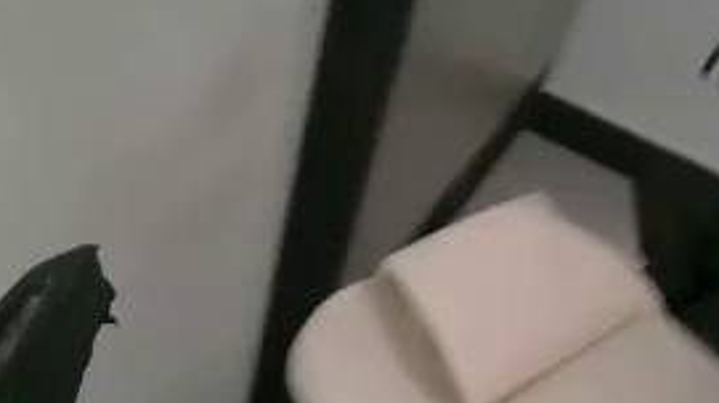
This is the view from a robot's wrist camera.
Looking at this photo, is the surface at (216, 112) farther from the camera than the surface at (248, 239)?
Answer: No.
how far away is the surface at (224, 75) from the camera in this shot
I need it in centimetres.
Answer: 35.0cm, roughly.
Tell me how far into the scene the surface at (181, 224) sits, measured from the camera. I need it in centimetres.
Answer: Close to 35.1cm.
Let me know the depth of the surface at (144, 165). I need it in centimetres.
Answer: I'd say 31.2cm.
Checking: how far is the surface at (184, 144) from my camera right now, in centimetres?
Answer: Roughly 33.5cm from the viewpoint.
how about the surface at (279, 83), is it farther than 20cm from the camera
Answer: Yes.
